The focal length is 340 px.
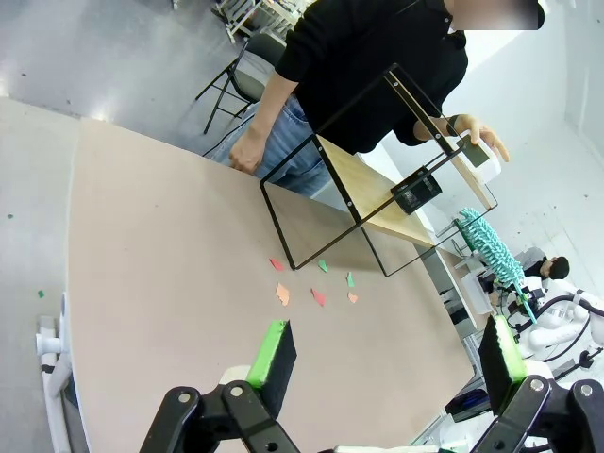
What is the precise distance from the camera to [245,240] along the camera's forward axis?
1.856 feet

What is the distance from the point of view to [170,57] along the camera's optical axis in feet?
7.198

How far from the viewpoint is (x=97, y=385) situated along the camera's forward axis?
0.258 m

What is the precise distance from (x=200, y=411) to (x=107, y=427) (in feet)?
0.825

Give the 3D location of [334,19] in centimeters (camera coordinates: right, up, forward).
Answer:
(6.4, 41.5, 57.8)

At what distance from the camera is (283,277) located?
0.583m

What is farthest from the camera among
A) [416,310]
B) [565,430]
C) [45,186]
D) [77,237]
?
[45,186]

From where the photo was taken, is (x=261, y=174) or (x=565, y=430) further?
(x=261, y=174)

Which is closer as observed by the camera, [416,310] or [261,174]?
[261,174]

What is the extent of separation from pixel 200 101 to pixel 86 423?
2.251 meters

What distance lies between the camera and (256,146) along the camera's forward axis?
70.9cm

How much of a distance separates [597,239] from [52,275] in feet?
13.087

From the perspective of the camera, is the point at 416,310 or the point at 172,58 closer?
the point at 416,310

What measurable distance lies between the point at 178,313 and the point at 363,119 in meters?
0.597

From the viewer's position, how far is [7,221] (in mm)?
882

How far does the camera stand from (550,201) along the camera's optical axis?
280.5 centimetres

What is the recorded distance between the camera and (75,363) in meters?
0.254

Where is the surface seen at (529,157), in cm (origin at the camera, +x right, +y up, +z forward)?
(243.8, 79.8, 303.3)

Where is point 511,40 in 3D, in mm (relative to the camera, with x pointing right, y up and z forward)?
(1553, 1417, 1903)

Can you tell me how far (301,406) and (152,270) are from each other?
271mm

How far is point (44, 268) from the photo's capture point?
0.936 metres

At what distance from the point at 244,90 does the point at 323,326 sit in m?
1.478

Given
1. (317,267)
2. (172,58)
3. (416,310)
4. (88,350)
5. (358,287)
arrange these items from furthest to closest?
(172,58)
(416,310)
(358,287)
(317,267)
(88,350)
